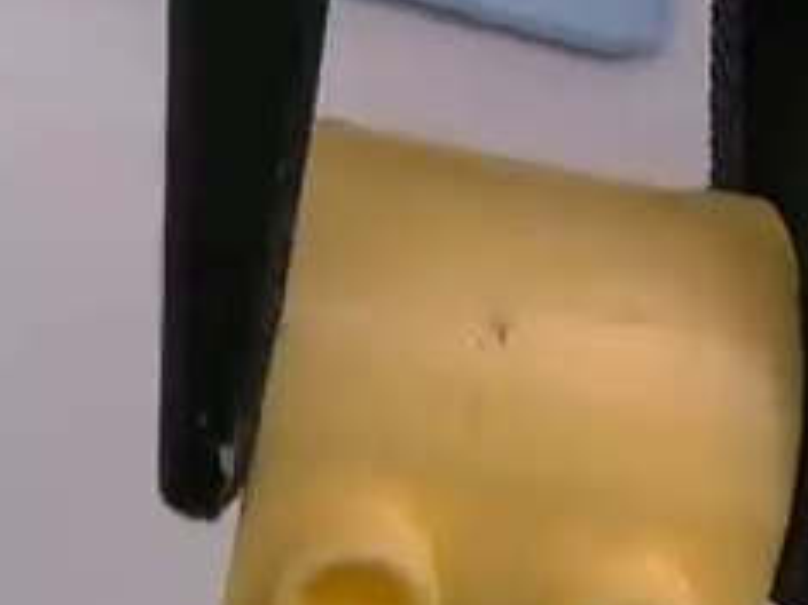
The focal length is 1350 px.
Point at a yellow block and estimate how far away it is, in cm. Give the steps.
Pixel: (520, 496)
Edges: (241, 500), (764, 604)
Span in the image = √((764 − 241)² + (604 − 500)²) = 533 px
Actual span ≈ 3.1 cm
Depth = focal length × actual span ÷ span in the image = 1350 × 3.1 ÷ 533 = 7.9 cm
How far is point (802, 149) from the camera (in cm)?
9.5
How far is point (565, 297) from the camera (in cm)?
8.0
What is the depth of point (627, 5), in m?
0.547
